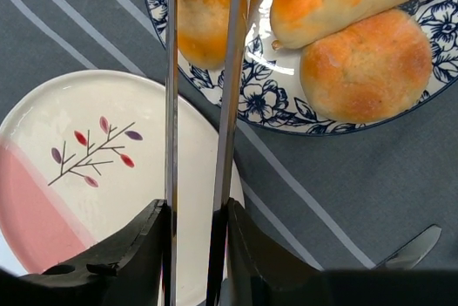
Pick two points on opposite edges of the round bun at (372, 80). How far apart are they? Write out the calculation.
Physical size ≈ 5.4 cm
Opposite edges: (348, 27), (389, 117)
Size in the image = √((389 − 348)² + (117 − 27)²) = 99 px
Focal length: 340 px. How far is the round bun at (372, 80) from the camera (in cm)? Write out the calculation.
Distance = focal length × physical size ÷ size in the image = 340 × 5.4 ÷ 99 = 18.5 cm
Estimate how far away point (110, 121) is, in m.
0.25
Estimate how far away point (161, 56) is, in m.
0.23
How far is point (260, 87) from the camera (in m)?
0.23
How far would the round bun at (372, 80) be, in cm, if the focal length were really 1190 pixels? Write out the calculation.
Distance = focal length × physical size ÷ size in the image = 1190 × 5.4 ÷ 99 = 64.9 cm
